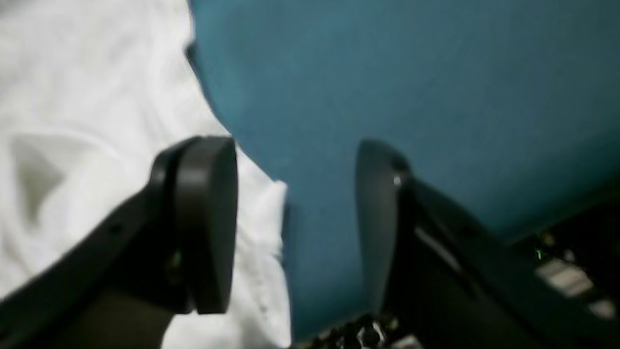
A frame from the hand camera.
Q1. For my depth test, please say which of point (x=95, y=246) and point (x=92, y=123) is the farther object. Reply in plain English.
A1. Point (x=92, y=123).

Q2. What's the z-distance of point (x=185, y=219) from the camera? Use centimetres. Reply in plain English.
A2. Point (x=185, y=219) sits about 8.4 cm away.

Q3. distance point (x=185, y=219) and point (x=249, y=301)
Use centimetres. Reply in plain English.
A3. Straight line: 8.8 cm.

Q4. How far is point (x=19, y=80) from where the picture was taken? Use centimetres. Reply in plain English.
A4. Its depth is about 26.1 cm.

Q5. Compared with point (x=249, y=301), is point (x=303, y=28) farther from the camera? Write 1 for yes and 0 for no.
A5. 1

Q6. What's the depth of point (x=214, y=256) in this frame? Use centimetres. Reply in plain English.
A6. I'd estimate 9.0 cm.

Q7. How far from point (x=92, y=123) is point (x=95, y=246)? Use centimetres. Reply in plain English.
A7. The distance is about 18.1 cm.

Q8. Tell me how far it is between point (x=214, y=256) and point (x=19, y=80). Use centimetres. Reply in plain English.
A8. approx 25.3 cm

